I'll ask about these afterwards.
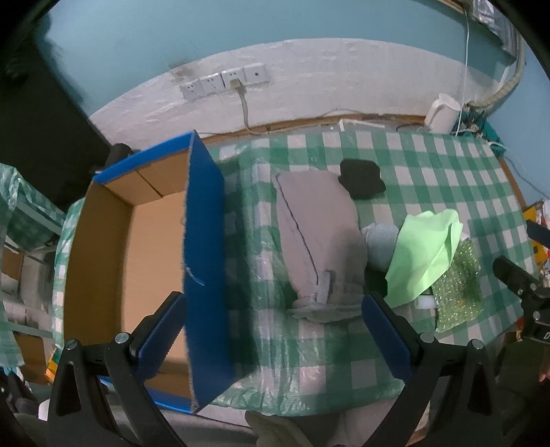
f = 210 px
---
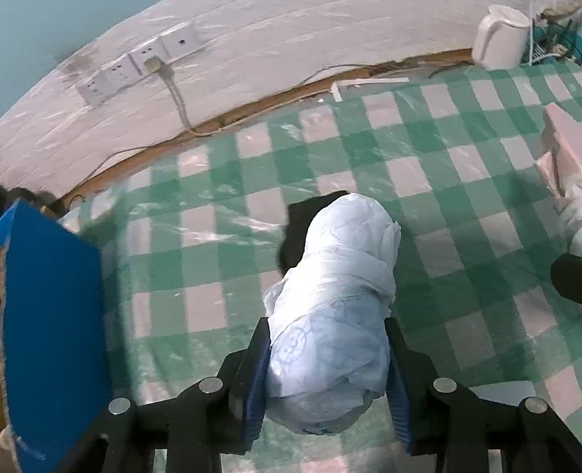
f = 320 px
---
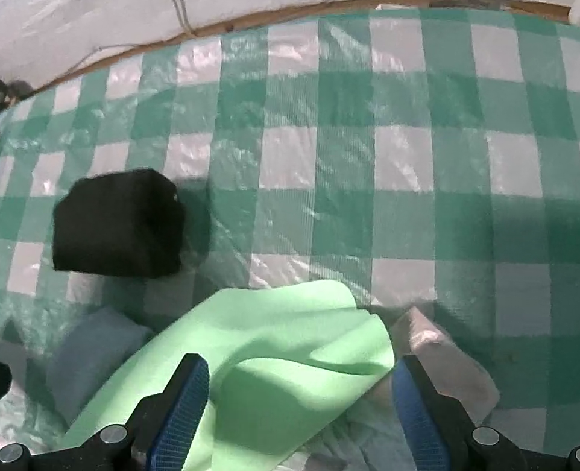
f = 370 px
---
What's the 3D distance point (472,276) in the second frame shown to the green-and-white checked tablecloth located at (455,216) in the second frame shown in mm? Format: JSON {"value_mm": 46}
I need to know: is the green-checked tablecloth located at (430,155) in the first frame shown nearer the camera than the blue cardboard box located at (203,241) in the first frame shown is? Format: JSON {"value": false}
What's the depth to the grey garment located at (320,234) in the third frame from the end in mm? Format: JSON {"value_mm": 256}
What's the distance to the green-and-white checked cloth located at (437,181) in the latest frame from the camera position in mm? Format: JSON {"value_mm": 168}
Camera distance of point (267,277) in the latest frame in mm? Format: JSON {"value_mm": 174}
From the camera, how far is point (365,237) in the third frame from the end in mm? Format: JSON {"value_mm": 254}
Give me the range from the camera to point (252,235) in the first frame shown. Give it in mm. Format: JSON {"value_mm": 266}
